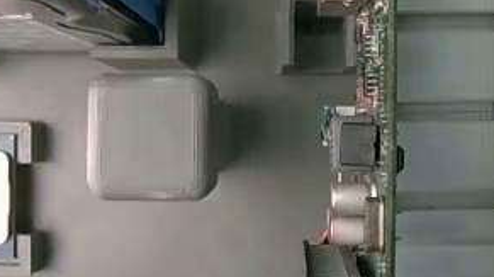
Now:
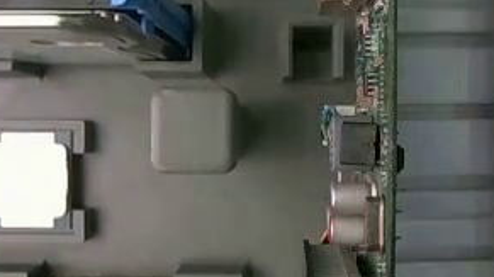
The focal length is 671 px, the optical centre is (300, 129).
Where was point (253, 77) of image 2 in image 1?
[243, 66]
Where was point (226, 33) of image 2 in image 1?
[210, 11]
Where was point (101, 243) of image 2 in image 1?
[53, 276]
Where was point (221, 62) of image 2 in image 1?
[203, 47]
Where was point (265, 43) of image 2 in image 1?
[260, 25]
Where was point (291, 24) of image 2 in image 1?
out of view
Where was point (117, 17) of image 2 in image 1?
out of view
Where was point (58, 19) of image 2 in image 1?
out of view
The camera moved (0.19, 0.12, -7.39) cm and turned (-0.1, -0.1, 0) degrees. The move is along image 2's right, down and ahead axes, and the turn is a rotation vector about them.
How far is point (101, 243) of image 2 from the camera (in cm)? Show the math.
Same point in image 1: (53, 276)
Lens distortion: small
Without the rotation = (53, 276) rotated by (0.1, 0.1, 0) degrees = (54, 275)
Shift in x = 54 - 101 = -47 px
Pixels from centre = 54 - 300 = -246 px
Depth = (focal length * move right - pixels from centre * move ahead) / shift = (671 * 0.19 - (-246) * (-7.39)) / (-47) = (127.49 - 1817.94) / (-47) = -1690.45 / (-47) = 36.0 cm
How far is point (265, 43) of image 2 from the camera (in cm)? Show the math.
Same point in image 1: (260, 25)
Lens distortion: small
Without the rotation = (260, 25) rotated by (0.1, 0.1, 0) degrees = (261, 24)
Shift in y = 24 - 43 = -19 px
Pixels from centre = 24 - 129 = -105 px
Depth = (focal length * move down - pixels from centre * move ahead) / shift = (671 * 0.12 - (-105) * (-7.39)) / (-19) = (80.52 - 775.95) / (-19) = -695.43 / (-19) = 36.6 cm
